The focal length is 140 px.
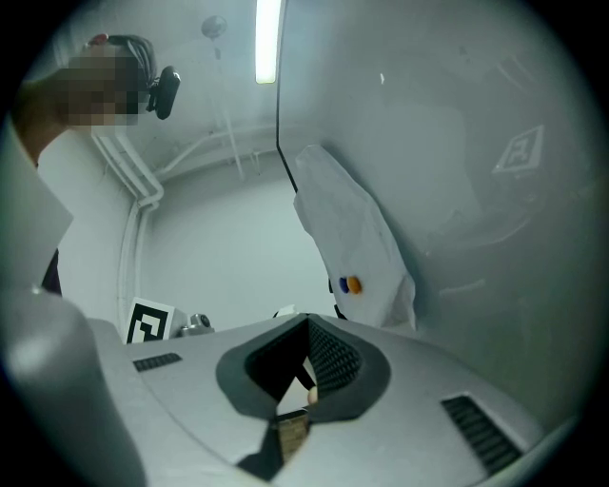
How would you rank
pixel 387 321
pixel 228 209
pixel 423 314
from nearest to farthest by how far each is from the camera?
pixel 423 314 < pixel 387 321 < pixel 228 209

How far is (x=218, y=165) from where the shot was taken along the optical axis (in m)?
1.961

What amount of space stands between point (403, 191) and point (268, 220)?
1694 mm

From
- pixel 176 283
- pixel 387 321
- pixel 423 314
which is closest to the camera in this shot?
pixel 423 314

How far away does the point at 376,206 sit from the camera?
0.131 meters

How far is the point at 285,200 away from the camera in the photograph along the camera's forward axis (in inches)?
71.87

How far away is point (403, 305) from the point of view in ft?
0.378

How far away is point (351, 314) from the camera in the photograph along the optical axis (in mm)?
246

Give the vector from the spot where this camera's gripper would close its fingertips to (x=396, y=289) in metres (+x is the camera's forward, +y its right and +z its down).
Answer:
(0.014, 0.092, -0.010)

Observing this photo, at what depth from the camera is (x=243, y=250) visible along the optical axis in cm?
151.4

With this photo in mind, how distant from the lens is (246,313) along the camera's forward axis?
1.271m

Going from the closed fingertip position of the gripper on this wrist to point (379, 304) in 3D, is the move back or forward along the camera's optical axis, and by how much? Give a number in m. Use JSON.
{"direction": "forward", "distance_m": 0.052}

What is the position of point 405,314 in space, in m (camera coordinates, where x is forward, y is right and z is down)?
(0.116, 0.097, 0.069)

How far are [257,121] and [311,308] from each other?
2507 millimetres

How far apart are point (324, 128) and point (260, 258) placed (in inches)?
57.59

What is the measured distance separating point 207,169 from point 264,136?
105.2 centimetres

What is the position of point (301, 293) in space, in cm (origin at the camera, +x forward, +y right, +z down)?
(140.9, -5.4, 50.2)

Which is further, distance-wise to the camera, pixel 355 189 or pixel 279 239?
pixel 279 239

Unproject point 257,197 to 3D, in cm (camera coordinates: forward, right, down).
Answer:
(180.2, -65.1, -61.6)

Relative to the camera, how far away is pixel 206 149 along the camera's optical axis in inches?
65.23

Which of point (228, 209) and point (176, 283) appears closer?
point (176, 283)

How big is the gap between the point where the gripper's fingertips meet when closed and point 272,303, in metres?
1.382

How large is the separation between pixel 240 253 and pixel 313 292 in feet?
2.930

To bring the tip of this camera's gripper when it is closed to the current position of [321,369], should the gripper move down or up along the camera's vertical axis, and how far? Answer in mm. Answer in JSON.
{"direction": "down", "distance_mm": 32}

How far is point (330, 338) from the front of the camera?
76 millimetres

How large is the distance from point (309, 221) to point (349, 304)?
19.4 cm

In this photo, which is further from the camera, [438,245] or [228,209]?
[228,209]
